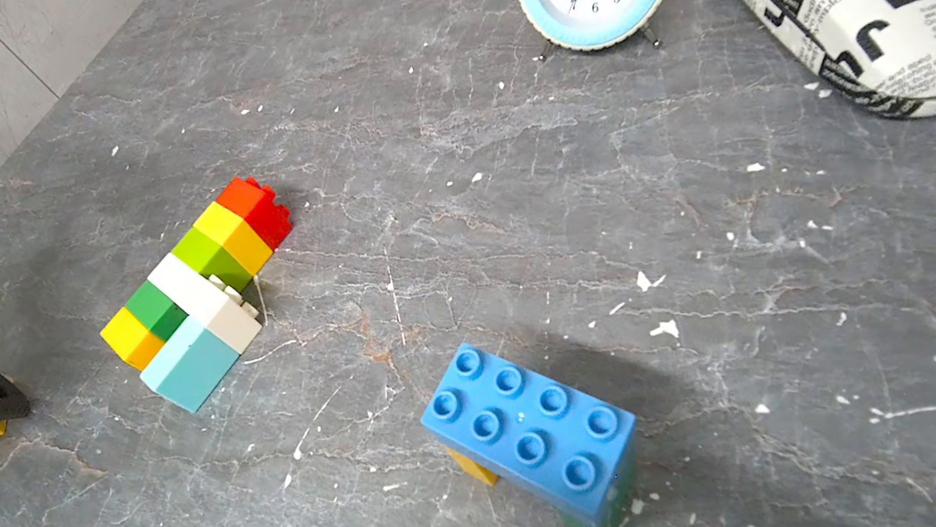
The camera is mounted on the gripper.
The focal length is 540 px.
Query: Suppose the image were accidentally flipped top-to-bottom. On which side of centre would the small yellow lego brick seen at (125,333) then be, left or right?
Result: Left.
Query: Would the left arm have the shorter reach to the small yellow lego brick seen at (125,333), if arms stood at the photo's left and right edges?
Result: Yes.
Query: In the OpenGL convention, where the camera looks down the negative z axis, which object has the more negative z value, the blue brick seen at (542,433) or the small yellow lego brick seen at (125,333)?
Result: The small yellow lego brick.
Query: If the blue brick seen at (542,433) and the green brick seen at (205,256) swapped places, which way would the blue brick seen at (542,433) have to move across the image, left or right?
Result: Left.
Query: If a line-scan sensor read this frame column by column starting from the right edge, which would it capture first, the blue brick seen at (542,433) or the green brick seen at (205,256)?
Result: The blue brick.
